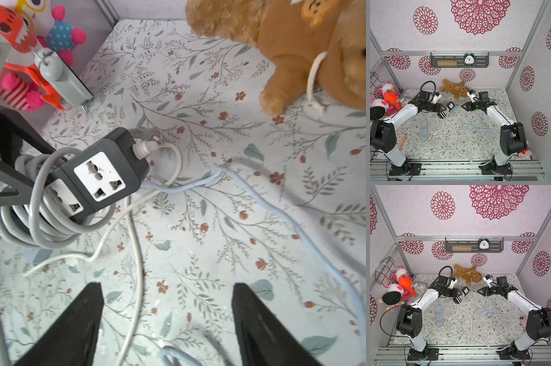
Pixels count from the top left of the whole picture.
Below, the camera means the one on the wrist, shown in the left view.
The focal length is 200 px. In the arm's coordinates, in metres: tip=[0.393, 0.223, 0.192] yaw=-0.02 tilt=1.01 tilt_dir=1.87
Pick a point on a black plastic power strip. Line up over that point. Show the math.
Black plastic power strip: at (98, 176)
Going straight down, the gripper lands at: (236, 293)
Offset right in the image ≈ -0.076 m
Offset up in the image ≈ 0.083 m
Image right, in the arm's axes = (cos(yaw), sin(yaw)) = (cos(-0.02), sin(-0.02)) = (1.000, -0.020)
Image up, in the arm's axes = (-sin(yaw), cos(yaw)) = (0.020, 1.000)
Move = offset right × image right + offset up × image up = -0.076 × (1.000, -0.020) + 0.083 × (0.020, 1.000) = (-0.074, 0.085) m
Target = tip + move = (0.393, 0.223) + (-0.074, 0.085) = (0.319, 0.308) m
Length of the move = √((-0.074)² + 0.085²) = 0.113 m
Already lined up (within 0.02 m)? 0.113 ≥ 0.02, so no
